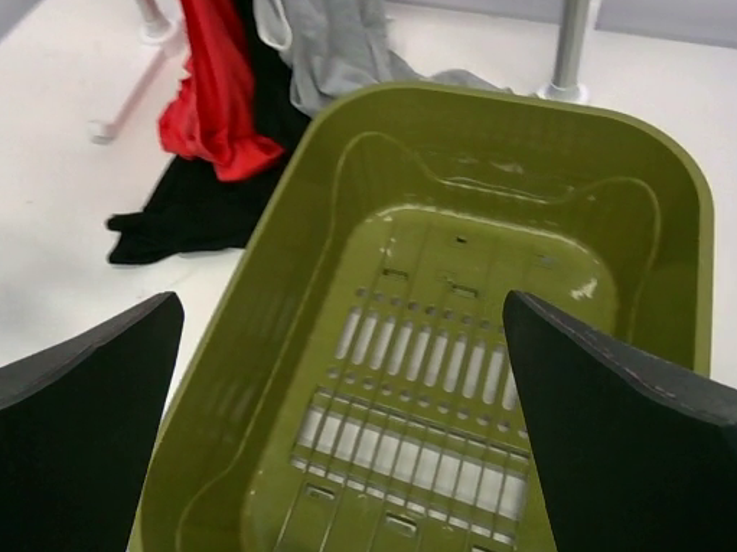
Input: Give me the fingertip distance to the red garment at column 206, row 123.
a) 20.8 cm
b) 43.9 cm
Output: b
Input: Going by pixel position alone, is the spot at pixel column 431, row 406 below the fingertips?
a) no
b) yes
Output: b
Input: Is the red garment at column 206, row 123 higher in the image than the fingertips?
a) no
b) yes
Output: b
